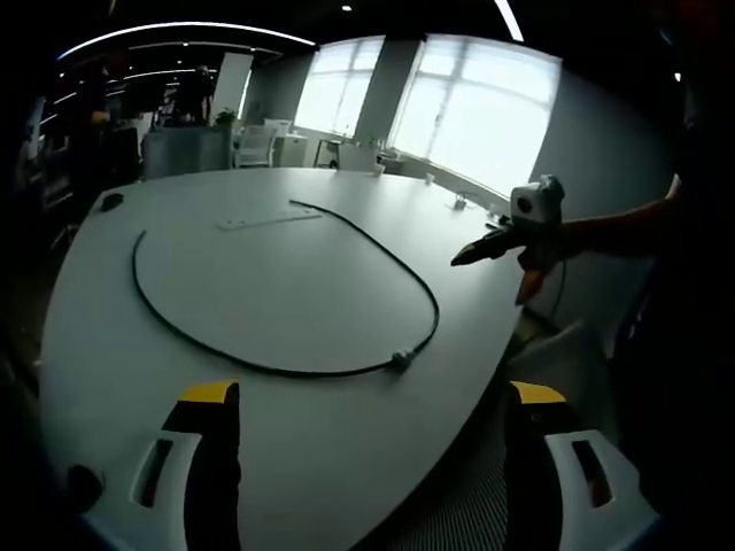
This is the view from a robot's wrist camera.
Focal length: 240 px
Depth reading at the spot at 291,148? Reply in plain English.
The spot at 291,148 appears at a camera distance of 314 centimetres.
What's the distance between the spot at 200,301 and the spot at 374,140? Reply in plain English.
The spot at 200,301 and the spot at 374,140 are 313 centimetres apart.
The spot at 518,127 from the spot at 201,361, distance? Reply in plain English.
The distance separating the spot at 518,127 and the spot at 201,361 is roughly 270 centimetres.
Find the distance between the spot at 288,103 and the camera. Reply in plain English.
The distance from the camera to the spot at 288,103 is 396 centimetres.
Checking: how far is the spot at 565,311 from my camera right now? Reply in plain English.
The spot at 565,311 has a depth from the camera of 178 centimetres.
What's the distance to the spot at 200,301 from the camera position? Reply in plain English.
Looking through the camera, the spot at 200,301 is about 29 centimetres away.
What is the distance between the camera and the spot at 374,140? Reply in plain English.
Seen from the camera, the spot at 374,140 lies at a depth of 281 centimetres.
